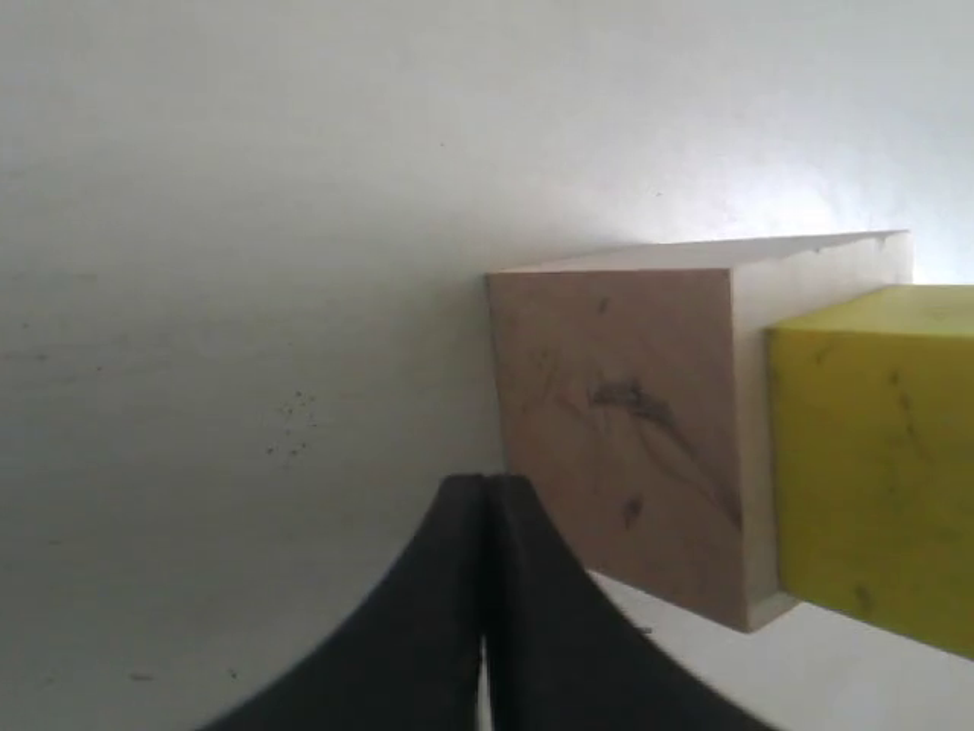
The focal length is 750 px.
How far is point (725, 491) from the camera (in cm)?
15.7
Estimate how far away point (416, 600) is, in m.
0.08
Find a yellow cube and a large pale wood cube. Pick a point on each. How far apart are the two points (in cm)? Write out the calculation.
Yellow cube: pixel (871, 372), depth ≈ 14.0 cm
Large pale wood cube: pixel (633, 384), depth ≈ 17.1 cm
Gap in the image plane ≈ 3.8 cm
Depth gap = 17.1 − 14.0 = 3.1 cm
Distance = √(gap in the image plane² + depth gap²) = √(3.8² + 3.1²) = 4.9 cm
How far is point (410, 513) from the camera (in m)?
0.20
